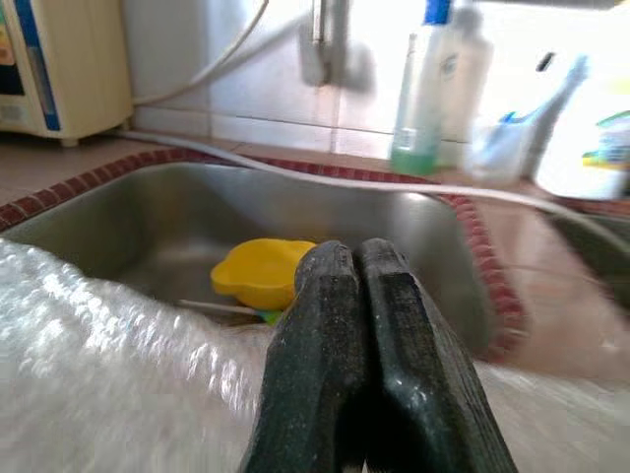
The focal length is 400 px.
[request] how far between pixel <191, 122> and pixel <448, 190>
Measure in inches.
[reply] About 15.7 inches
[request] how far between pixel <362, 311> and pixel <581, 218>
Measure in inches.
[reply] About 18.8 inches
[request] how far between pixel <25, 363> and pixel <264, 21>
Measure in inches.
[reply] About 20.2 inches
